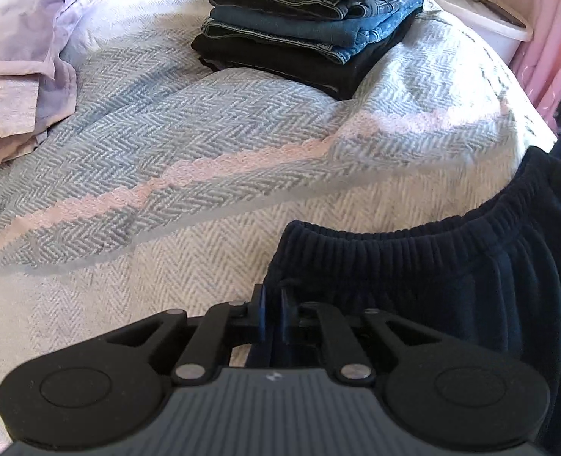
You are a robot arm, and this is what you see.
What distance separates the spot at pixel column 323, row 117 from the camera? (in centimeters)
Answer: 21.5 cm
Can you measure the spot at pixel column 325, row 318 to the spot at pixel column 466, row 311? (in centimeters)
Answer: 10.6 cm
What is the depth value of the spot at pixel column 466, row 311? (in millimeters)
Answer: 134 mm
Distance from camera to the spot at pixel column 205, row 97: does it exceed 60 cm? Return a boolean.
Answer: false
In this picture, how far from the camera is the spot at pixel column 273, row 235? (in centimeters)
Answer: 17.7 cm
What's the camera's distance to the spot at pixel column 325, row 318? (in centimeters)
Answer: 9.2 cm
